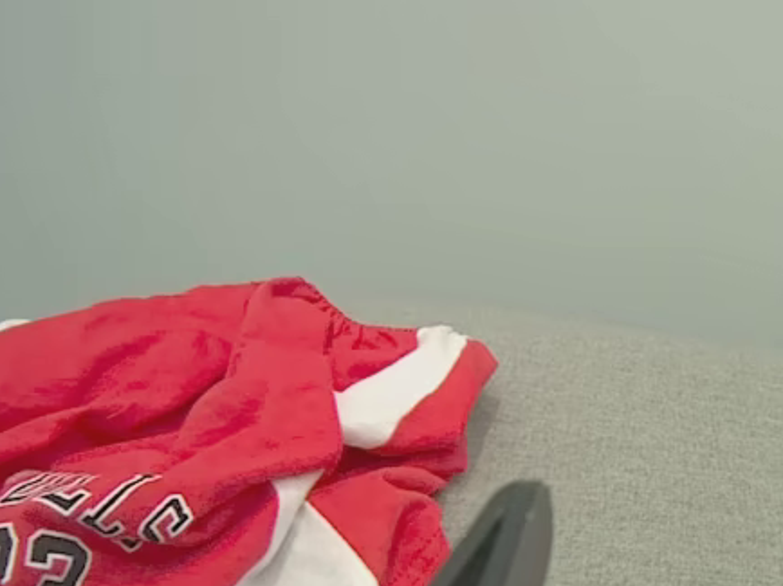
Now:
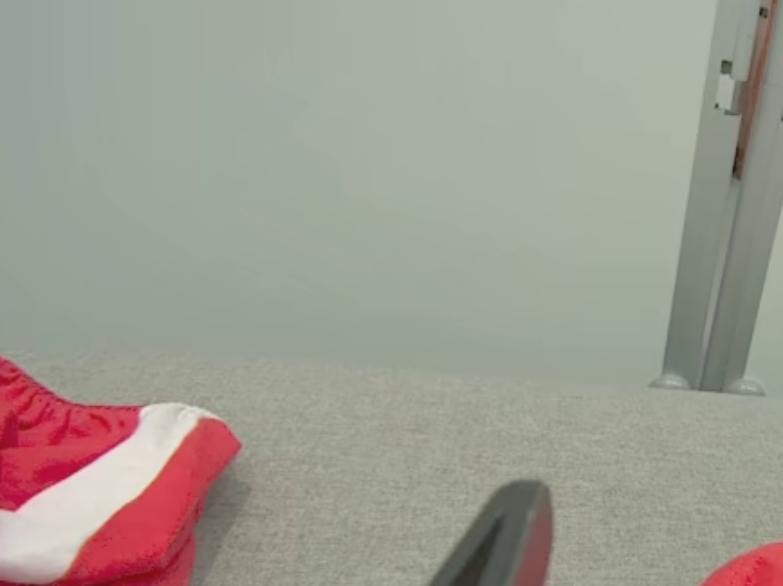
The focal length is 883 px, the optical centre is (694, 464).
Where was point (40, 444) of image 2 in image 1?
[346, 349]
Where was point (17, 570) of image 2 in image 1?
[352, 434]
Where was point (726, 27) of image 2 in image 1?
out of view
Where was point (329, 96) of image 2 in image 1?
[529, 86]
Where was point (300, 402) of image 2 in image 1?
[524, 341]
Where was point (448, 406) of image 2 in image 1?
[647, 353]
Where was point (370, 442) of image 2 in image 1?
[588, 375]
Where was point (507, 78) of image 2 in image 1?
[689, 73]
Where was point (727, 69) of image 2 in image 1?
out of view
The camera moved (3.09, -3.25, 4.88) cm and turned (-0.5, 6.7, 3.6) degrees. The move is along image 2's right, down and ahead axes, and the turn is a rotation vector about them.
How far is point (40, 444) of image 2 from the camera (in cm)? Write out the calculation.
Same point in image 1: (346, 349)
Lens distortion: too large to triangulate
Depth ≈ 27.7 cm
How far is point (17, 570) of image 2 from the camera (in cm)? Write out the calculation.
Same point in image 1: (352, 434)
Lens distortion: too large to triangulate
Depth ≈ 22.8 cm
